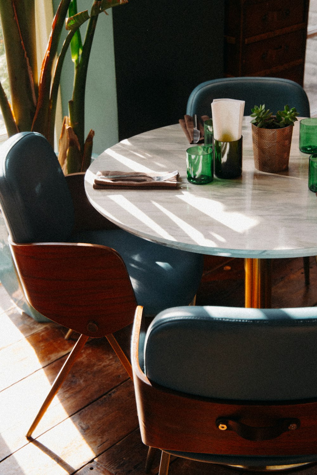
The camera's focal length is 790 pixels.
- The leather seat cushion at (152, 268) is how far from the camera? Give it in cm. Round it. Reply in plain English.
- Roughly 227 cm.
- Can you estimate how far the folded cloth napkin at (130, 181) is from the silver cutlery at (141, 177)? Give it in cm. Round it. Reply in plain English.
- They're about 3 cm apart.
- Find the depth of the white paper napkin at (227, 119). Give it in cm. Round it. Reply in plain English.
- 212 cm from the camera.
- closer one? the surface at (182, 316) / the surface at (17, 310)
Reply in plain English.
- The surface at (182, 316) is the nearer one.
- Judging from the image, how far is the dark green glass tumbler at (228, 158) from the white paper napkin at (227, 119)? Give it in cm. Round it. Reply in plain English.
- roughly 11 cm
- What distance separates the folded cloth napkin at (130, 181) from the camera? Give it in cm. Round it. Reply in plain English.
- Roughly 217 cm from the viewpoint.
- i need the depth for the copper pot at (272, 148)
Give it in cm. Round it. Reply in plain English.
- Close to 216 cm.
- distance camera the dark green glass tumbler at (228, 158)
Give it in cm. Round it. Reply in plain English.
- Looks like 216 cm.
